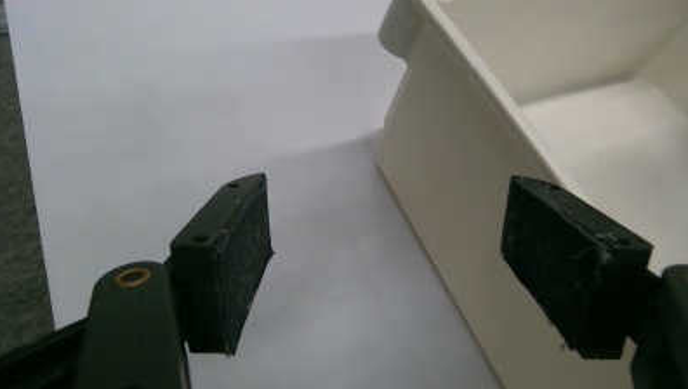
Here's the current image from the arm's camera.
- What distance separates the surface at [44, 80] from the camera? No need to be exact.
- 6 in
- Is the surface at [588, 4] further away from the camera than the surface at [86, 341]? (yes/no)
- yes
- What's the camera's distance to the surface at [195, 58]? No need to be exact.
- 7 in
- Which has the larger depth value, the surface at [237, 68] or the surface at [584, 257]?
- the surface at [237, 68]
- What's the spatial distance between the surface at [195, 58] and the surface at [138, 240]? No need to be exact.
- 4 in
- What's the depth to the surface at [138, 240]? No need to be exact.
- 6 in
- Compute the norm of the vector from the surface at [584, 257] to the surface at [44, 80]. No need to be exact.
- 8 in
